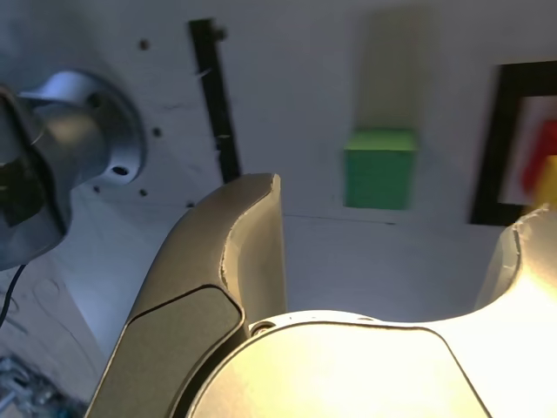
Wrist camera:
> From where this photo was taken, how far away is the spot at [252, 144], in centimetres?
26.3 centimetres
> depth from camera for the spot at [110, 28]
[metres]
0.251 metres
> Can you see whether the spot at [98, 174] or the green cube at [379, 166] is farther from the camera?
The spot at [98, 174]
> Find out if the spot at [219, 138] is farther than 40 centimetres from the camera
No
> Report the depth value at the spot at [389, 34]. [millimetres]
197 millimetres
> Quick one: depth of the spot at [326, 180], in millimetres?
258 millimetres
